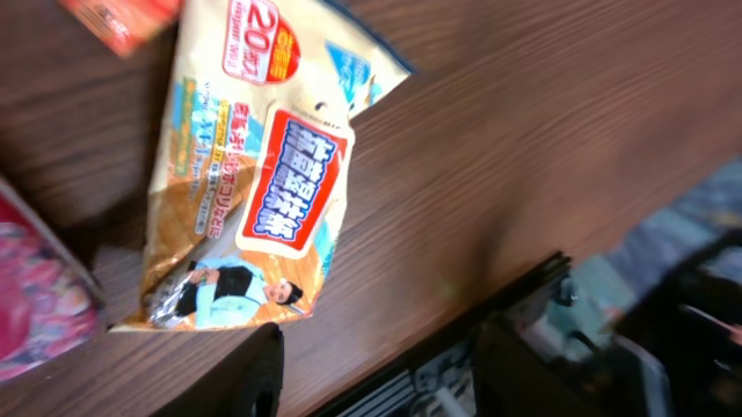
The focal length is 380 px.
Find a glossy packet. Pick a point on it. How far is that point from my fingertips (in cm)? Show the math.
Where the fingertips would meet: pixel (368, 342), depth ≈ 9.5 cm
Glossy packet: pixel (284, 67), depth ≈ 19.1 cm
Forward = object depth - fingertip depth = 19.1 - 9.5 = 9.6 cm
Right of the fingertips ≈ -4.4 cm
Down from the fingertips ≈ -10.6 cm
Straight-line distance = sqrt(forward^2 + right^2 + down^2) = sqrt(9.6^2 + (-4.4)^2 + (-10.6)^2) = 15.0 cm
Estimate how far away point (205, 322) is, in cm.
21.3
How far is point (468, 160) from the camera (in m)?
0.33
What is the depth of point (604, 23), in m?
0.33
